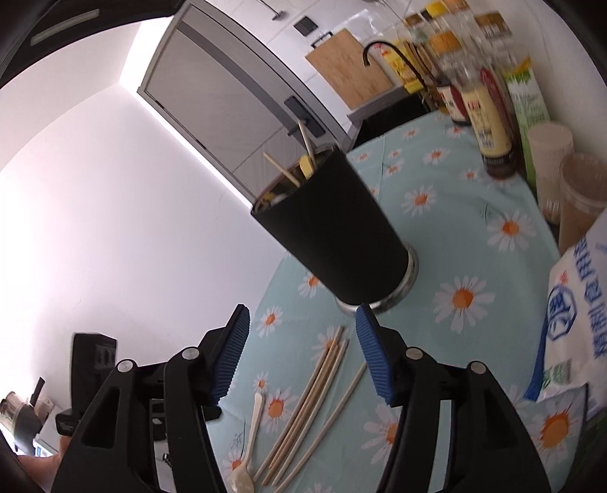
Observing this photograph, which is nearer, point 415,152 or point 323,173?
point 323,173

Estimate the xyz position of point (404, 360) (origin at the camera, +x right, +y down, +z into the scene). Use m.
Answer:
(0.038, 0.040, 0.073)

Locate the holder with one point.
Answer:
(338, 235)

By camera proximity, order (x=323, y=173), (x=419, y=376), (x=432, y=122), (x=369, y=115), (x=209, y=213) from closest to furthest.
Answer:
1. (x=419, y=376)
2. (x=323, y=173)
3. (x=432, y=122)
4. (x=369, y=115)
5. (x=209, y=213)

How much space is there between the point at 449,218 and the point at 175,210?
1548mm

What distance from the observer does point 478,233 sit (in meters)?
0.207

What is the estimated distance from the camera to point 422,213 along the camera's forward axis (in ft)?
0.976

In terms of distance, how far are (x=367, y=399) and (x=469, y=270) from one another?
0.532ft

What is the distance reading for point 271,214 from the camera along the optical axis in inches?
7.59

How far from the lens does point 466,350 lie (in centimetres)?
14.7

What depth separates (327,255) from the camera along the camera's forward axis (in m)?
0.210

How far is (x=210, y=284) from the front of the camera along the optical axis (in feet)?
4.842

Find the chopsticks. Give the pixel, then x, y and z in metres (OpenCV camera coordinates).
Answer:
[314,413], at (0.014, 0.169, 0.201)

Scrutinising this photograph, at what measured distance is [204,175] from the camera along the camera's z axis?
156.5cm

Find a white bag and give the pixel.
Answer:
(577, 322)

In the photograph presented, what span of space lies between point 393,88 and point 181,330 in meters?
1.763

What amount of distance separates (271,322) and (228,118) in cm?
136.8

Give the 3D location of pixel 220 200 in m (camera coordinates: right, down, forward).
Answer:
(-0.602, -0.385, 1.635)

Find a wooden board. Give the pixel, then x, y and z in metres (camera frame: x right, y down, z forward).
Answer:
[349, 72], at (0.221, -0.825, 0.823)

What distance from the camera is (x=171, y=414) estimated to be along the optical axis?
4.6 cm

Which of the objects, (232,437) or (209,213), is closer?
(232,437)
